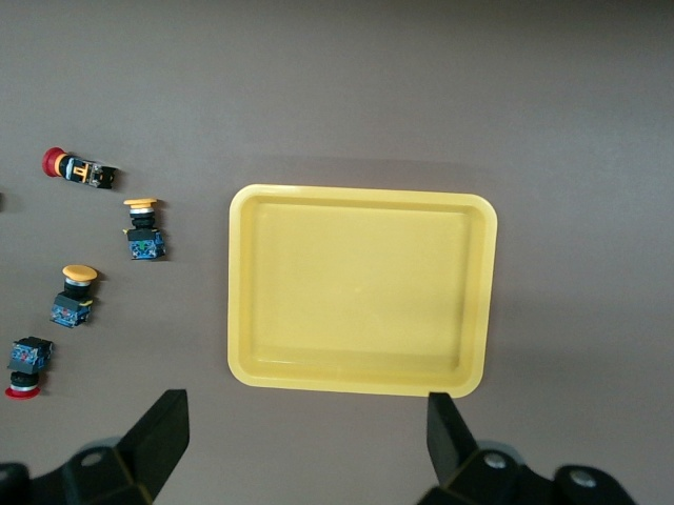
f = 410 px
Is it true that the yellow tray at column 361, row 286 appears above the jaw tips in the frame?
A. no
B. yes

B. yes

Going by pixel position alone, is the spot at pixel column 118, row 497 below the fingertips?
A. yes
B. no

A. yes

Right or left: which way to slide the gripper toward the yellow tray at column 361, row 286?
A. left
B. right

B. right

